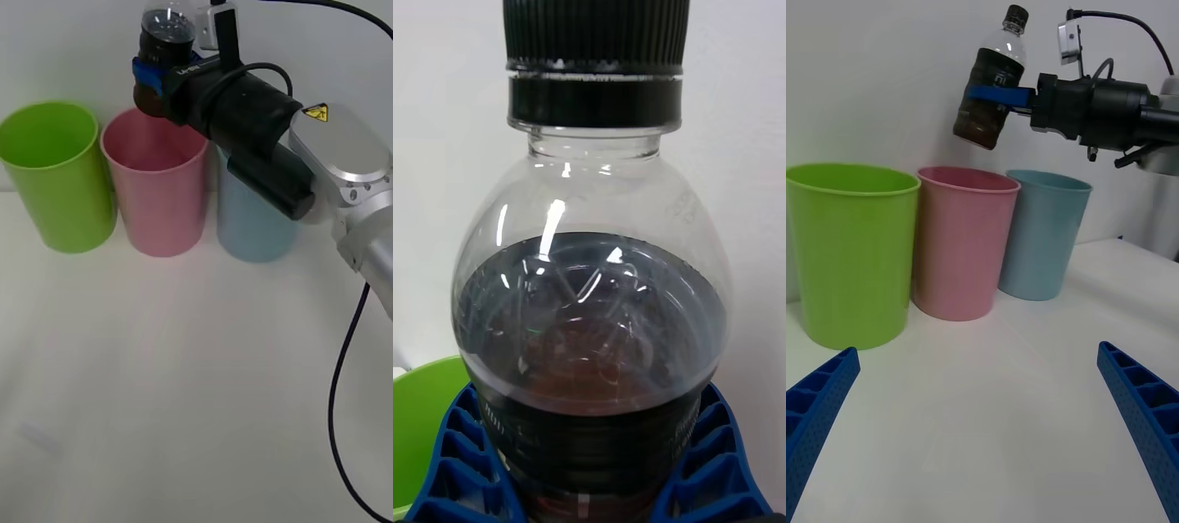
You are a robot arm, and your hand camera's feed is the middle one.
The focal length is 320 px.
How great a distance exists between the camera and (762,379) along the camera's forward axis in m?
0.37

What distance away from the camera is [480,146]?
1.038 feet

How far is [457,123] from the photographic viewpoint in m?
0.31

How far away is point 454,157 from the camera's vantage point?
1.084 feet

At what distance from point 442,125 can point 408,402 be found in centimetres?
28.6

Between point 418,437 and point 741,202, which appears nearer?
point 741,202

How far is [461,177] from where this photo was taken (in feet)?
1.12

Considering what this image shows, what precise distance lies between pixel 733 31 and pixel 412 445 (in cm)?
48.0

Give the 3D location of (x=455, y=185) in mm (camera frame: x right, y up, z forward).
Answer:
(-141, 86, 347)

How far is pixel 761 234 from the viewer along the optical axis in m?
0.29

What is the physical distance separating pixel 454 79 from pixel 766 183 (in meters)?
0.29

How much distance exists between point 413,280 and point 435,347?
138 mm

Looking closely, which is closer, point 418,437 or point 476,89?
point 476,89

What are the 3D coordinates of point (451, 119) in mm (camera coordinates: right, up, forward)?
(-132, 141, 310)

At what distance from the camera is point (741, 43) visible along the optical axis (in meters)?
0.24

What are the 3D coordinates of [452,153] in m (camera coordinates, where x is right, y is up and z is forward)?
(-0.137, 0.113, 0.329)

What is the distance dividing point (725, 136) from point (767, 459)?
0.41m

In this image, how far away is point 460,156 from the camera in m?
0.33

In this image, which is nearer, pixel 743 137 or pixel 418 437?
pixel 743 137

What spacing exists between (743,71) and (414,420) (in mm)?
446

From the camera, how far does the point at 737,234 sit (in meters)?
0.30
